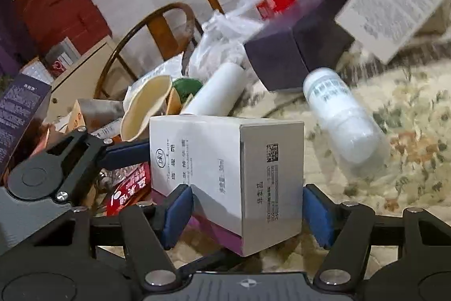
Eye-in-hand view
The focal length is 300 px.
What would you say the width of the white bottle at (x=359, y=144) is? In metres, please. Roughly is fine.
around 0.03 m
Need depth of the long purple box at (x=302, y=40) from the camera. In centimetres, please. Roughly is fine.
around 24 cm
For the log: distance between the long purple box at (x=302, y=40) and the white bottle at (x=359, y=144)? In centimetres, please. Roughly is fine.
around 11 cm
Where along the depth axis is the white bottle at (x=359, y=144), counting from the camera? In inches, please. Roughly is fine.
around 7 in
